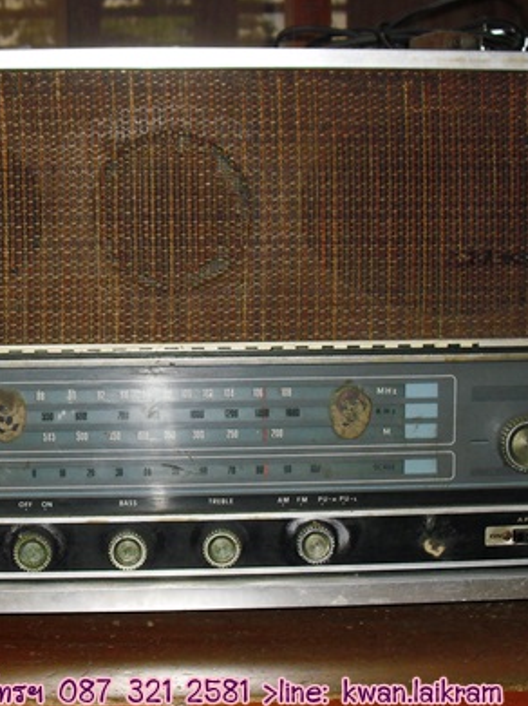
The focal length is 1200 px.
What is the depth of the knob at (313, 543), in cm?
74.0
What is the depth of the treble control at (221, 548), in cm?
73.8
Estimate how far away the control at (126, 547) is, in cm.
73.5
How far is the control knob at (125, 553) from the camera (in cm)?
73.5
